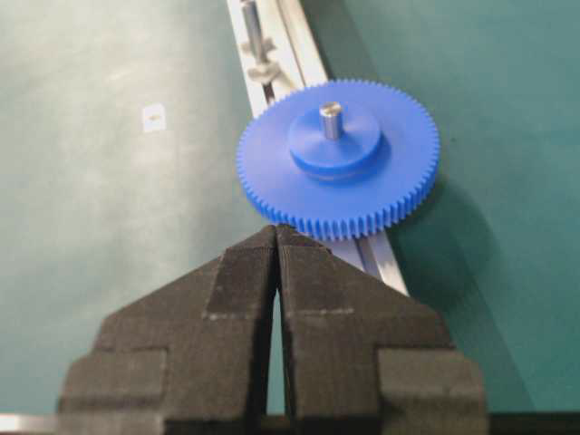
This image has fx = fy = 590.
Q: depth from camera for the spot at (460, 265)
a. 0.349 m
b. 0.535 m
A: a.
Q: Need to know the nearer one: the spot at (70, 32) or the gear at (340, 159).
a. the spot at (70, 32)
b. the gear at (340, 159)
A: b.
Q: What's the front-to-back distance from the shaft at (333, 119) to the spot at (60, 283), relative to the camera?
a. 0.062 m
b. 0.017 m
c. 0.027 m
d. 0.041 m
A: a.
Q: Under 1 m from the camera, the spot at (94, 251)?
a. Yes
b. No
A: a.
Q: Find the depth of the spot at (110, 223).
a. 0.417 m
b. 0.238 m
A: a.
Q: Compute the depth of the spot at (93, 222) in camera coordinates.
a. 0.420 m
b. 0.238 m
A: a.
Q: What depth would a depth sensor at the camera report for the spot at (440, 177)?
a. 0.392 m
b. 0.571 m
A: a.
